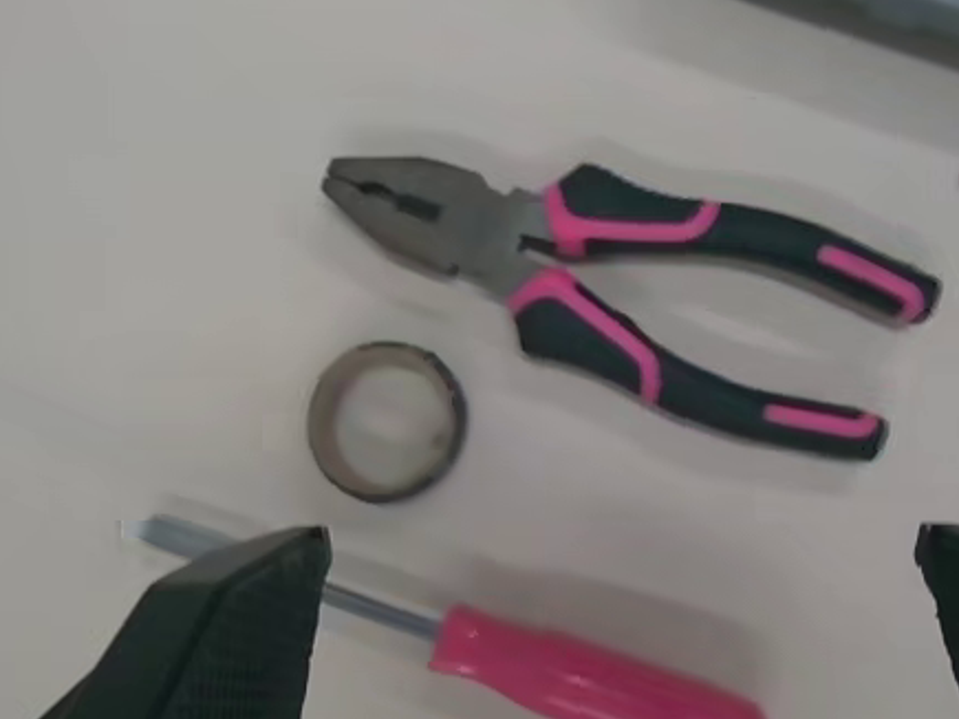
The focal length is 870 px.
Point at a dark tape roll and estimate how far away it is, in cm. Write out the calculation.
Position in the image: (371, 358)
Opposite edges: (329, 479), (442, 365)
Apparent size = √((442 - 329)² + (479 - 365)²) = 161 px
Real size ≈ 4.1 cm
Distance = focal length × real size / apparent size = 870 × 4.1 / 161 = 22.2 cm
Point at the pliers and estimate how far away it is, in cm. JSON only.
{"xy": [428, 210], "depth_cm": 20.9}
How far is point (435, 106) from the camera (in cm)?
21.9
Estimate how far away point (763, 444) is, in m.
0.216
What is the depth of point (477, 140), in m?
0.218
